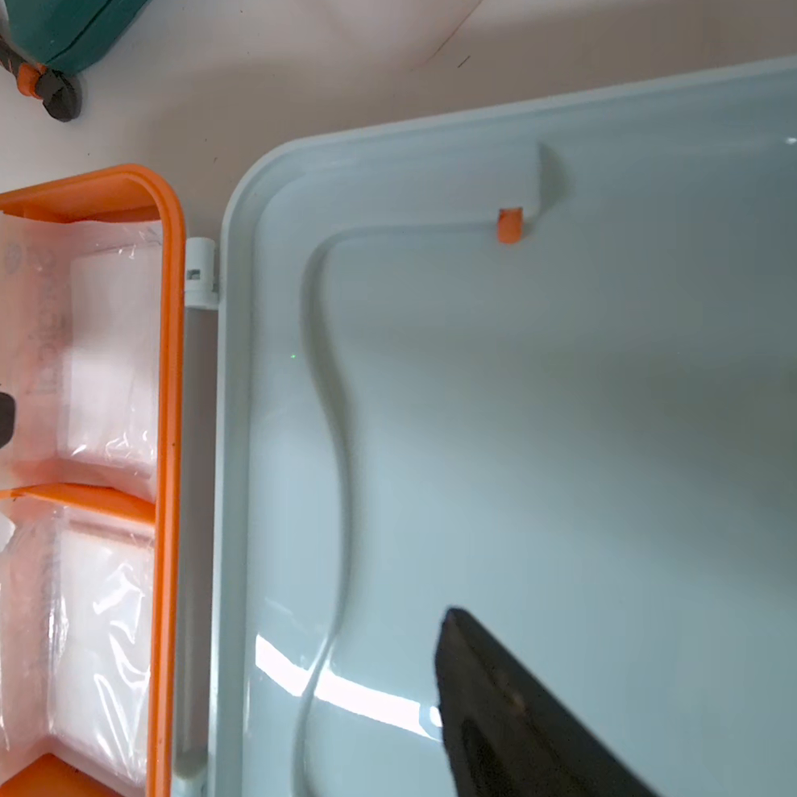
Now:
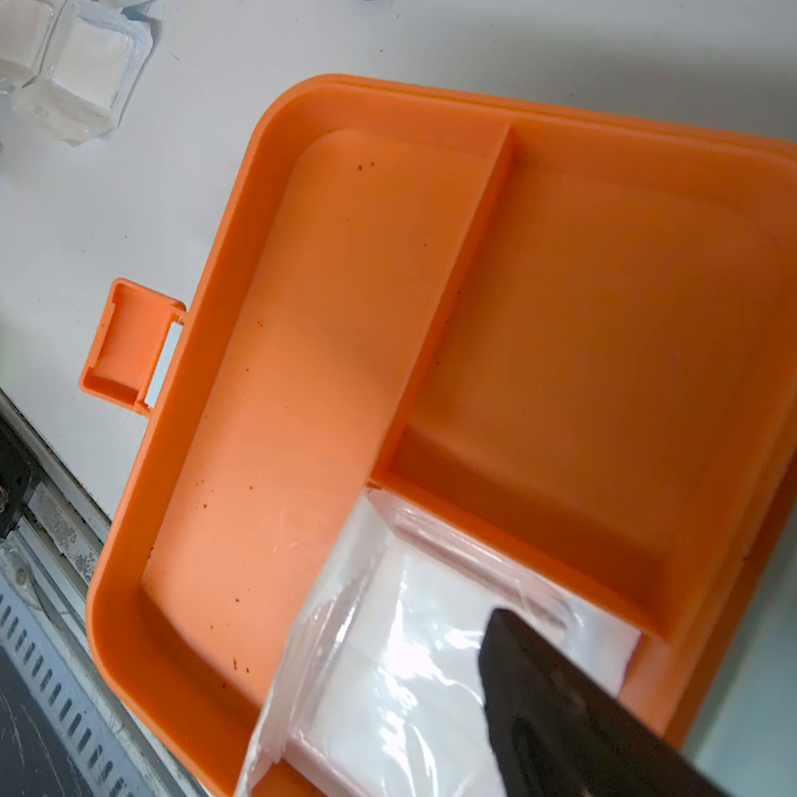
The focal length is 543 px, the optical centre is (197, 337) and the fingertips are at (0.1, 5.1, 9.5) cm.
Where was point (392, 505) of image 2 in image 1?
[52, 510]
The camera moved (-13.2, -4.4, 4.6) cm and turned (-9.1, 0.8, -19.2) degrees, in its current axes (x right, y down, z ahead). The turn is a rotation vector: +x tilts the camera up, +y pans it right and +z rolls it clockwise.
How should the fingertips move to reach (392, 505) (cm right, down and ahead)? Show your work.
In image 1: (52, 510)
Lens distortion: small
Corrected for the turn = (52, 510) rotated by (9.1, -0.8, 19.2) degrees = (15, 365)
Parallax in x = 15 - 392 = -377 px
Pixels from centre = 15 - 197 = -182 px
Depth = (focal length * move right - pixels from centre * move ahead) / parallax = (543 * (-13.2) - (-182) * 4.6) / (-377) = (-7167.6 - (-837.2)) / (-377) = -6330.4 / (-377) = 16.8 cm
Right of the camera ≈ 6.0 cm
Down from the camera ≈ 4.9 cm
From the fingertips = (right, down, depth) - fingertips = (6.0, 4.9, 16.8) - (0.1, 5.1, 9.5) = (5.9, -0.2, 7.3) cm
Would the fingertips close on that exact spot? no
